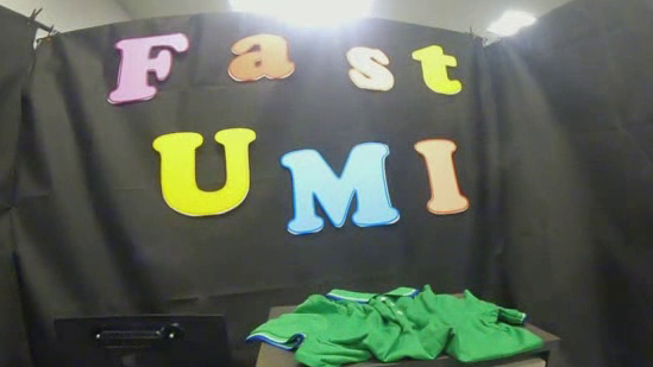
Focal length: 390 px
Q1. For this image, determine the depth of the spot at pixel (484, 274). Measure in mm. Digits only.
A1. 1251

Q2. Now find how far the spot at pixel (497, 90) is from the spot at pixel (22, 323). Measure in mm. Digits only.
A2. 1933

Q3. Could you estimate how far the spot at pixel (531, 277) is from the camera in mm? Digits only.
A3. 1154

